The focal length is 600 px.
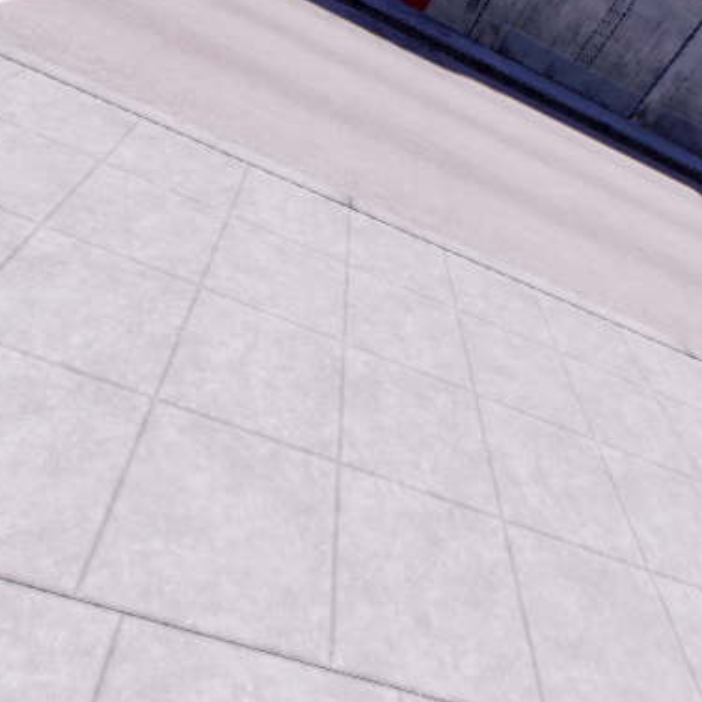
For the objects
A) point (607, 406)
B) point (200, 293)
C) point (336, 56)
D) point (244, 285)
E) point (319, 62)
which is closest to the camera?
point (200, 293)

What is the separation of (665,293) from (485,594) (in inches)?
343

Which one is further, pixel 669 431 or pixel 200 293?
pixel 669 431

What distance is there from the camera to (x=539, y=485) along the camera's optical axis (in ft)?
15.7

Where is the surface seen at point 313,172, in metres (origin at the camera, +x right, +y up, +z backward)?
(-0.51, 2.42, -7.82)

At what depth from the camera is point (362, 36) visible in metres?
15.9

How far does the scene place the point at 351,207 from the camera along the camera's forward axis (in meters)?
6.86

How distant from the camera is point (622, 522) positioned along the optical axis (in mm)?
4924

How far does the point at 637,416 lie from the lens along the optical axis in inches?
249

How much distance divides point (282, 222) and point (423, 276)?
164 cm

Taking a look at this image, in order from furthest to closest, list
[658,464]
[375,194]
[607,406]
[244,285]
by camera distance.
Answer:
[375,194], [607,406], [658,464], [244,285]

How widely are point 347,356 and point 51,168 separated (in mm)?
2967

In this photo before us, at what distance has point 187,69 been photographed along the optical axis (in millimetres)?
8486

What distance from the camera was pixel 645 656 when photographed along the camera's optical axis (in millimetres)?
4029

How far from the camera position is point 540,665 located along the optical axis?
3605 mm

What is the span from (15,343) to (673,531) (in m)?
5.12

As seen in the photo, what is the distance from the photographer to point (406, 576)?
3.60 meters

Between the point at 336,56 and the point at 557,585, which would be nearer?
the point at 557,585

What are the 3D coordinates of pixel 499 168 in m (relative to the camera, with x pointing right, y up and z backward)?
(3.00, 3.74, -12.01)

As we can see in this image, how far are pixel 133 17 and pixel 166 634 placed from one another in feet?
31.5

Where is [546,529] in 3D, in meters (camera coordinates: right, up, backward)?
(1.37, -1.25, -4.45)

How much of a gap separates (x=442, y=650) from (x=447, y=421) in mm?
1809

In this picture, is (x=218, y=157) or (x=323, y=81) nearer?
(x=218, y=157)
